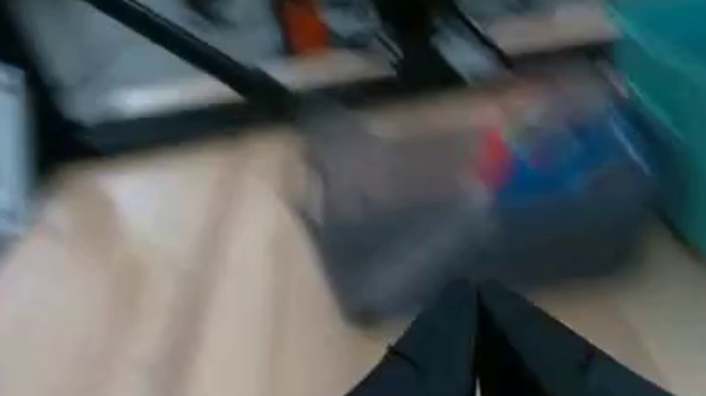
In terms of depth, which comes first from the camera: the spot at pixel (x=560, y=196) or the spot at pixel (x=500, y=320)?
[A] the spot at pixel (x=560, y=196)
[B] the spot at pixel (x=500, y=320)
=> [B] the spot at pixel (x=500, y=320)
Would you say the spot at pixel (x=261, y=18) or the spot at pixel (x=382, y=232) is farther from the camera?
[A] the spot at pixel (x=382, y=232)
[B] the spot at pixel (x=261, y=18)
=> [B] the spot at pixel (x=261, y=18)
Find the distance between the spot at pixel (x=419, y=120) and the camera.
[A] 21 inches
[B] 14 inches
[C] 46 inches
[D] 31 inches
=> [A] 21 inches
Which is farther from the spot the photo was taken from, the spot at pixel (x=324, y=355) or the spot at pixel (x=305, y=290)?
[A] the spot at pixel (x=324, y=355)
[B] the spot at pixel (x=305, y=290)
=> [B] the spot at pixel (x=305, y=290)
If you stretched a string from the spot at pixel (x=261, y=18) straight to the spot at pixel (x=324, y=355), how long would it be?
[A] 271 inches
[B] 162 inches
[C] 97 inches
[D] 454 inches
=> [C] 97 inches
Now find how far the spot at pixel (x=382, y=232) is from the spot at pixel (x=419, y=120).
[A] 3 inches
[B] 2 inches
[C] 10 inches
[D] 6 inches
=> [C] 10 inches
